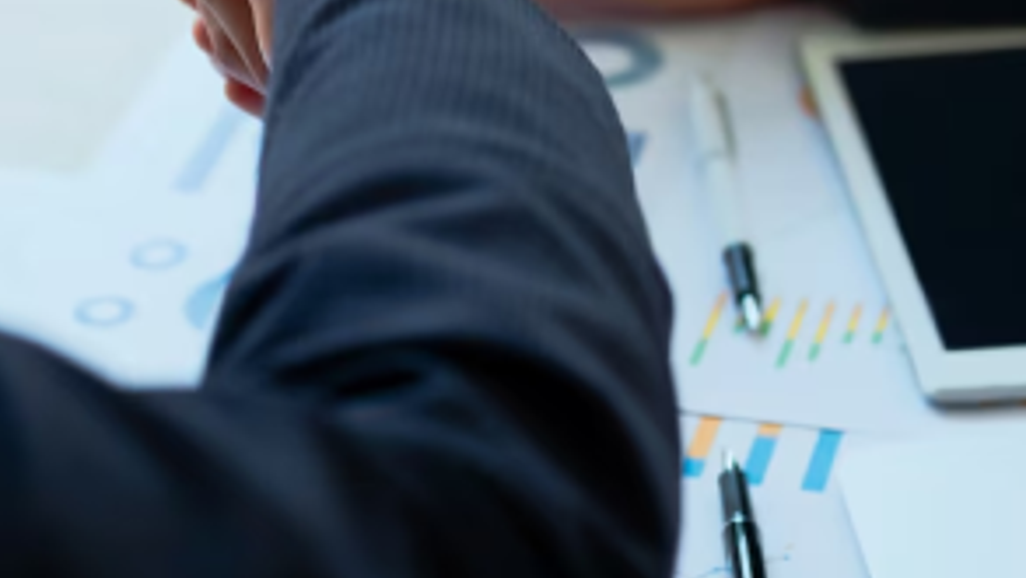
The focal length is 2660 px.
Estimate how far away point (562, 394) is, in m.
0.682
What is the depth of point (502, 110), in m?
0.717
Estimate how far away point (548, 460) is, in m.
0.675
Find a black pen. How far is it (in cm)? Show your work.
Position in the image: (726, 197)
Endpoints: (702, 75), (754, 331)
Size in the image = sqrt((754 - 702)^2 + (331 - 75)^2) = 261 px
True size ≈ 10.5 cm
Depth = focal length * true size / size in the image = 2660 * 10.5 / 261 = 107.0 cm
